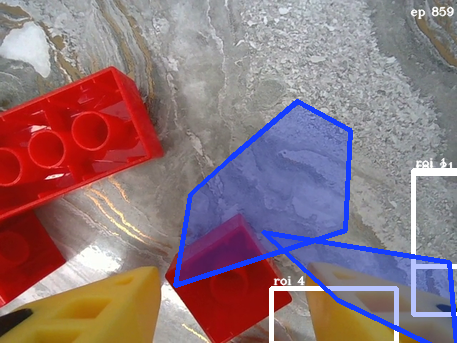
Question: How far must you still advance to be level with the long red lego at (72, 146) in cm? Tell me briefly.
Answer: Approx. 1.8 cm.

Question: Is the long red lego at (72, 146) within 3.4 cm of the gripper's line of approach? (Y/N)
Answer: N

